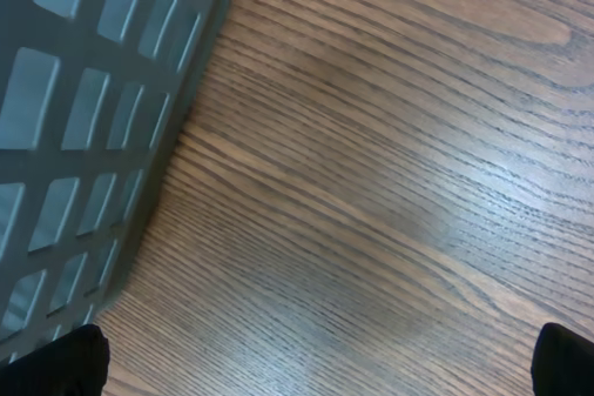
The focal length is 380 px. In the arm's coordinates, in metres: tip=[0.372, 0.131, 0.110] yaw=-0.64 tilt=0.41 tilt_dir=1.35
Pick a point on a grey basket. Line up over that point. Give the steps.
Grey basket: pixel (67, 75)
Spot straight below the gripper: (345, 255)
Offset right in the picture: about -0.070 m
Offset up in the picture: about 0.071 m
Picture right, in the arm's axes = (cos(yaw), sin(yaw)) = (cos(-0.64), sin(-0.64)) = (0.802, -0.597)
Picture up, in the arm's axes = (-sin(yaw), cos(yaw)) = (0.597, 0.802)
Move = offset right * picture right + offset up * picture up = -0.070 * (0.802, -0.597) + 0.071 * (0.597, 0.802) = (-0.014, 0.099) m
Target = tip + move = (0.372, 0.131) + (-0.014, 0.099) = (0.358, 0.230) m
Length of the move = sqrt((-0.014)^2 + 0.099^2) = 0.100 m
Lined up to begin with (within 0.02 m)? 0.100 >= 0.02, so no
